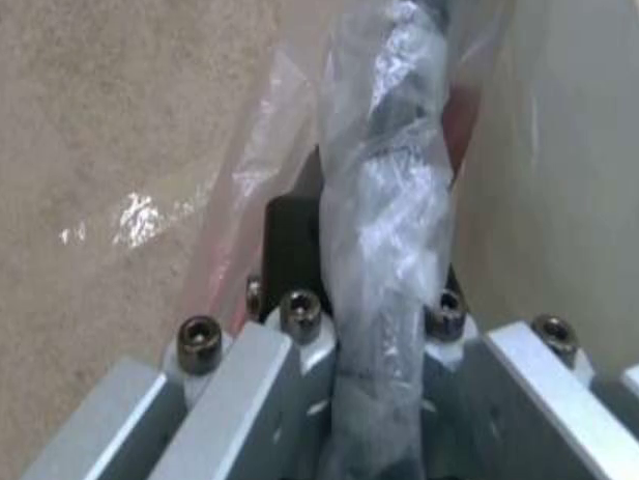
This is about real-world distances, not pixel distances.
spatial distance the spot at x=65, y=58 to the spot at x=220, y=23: 18.5 cm.
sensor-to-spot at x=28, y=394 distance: 43.4 cm.
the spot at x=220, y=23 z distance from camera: 60.7 cm.
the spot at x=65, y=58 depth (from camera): 50.6 cm.
